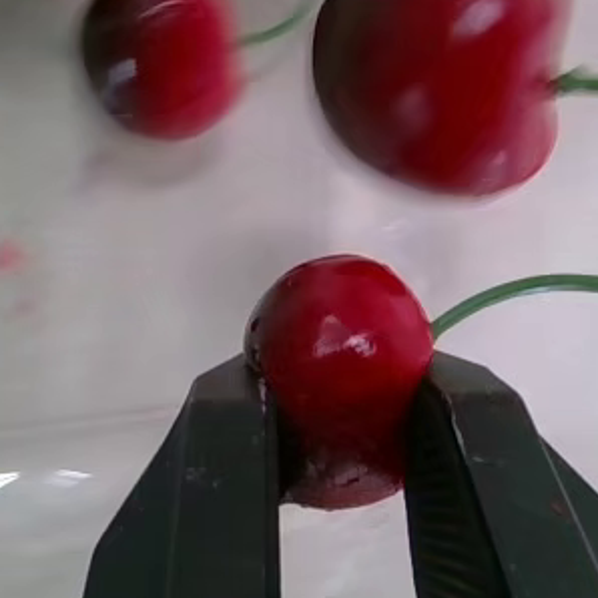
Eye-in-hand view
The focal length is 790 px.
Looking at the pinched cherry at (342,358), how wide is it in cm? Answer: The pinched cherry at (342,358) is roughly 1.8 cm across.
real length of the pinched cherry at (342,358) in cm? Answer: The physical length of the pinched cherry at (342,358) comes to roughly 2.9 cm.
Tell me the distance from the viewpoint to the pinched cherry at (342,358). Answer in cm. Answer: The depth of the pinched cherry at (342,358) is 8.3 cm.
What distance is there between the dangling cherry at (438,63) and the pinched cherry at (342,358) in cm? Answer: The vector from the dangling cherry at (438,63) to the pinched cherry at (342,358) has a length of 3.4 cm.
